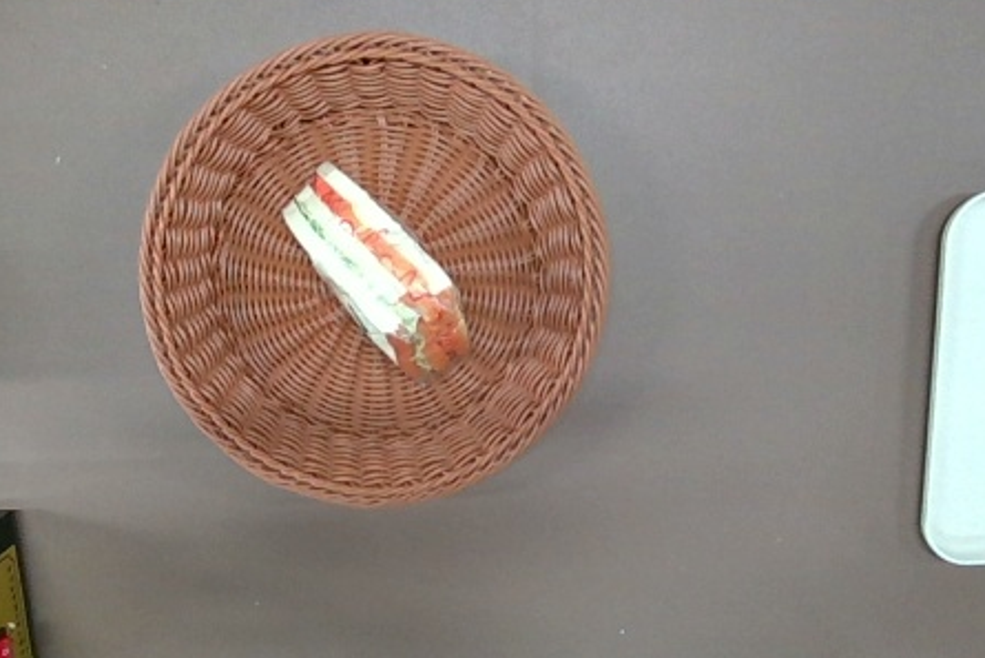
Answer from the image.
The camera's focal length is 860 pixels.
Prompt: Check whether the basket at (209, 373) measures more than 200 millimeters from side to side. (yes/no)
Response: Yes

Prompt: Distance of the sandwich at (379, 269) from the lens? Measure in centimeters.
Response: Around 47.9 centimeters.

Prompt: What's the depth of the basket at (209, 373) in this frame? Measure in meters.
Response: It's roughly 0.569 meters from the lens.

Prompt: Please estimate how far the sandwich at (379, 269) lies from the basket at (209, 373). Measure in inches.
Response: approx 6.2 inches

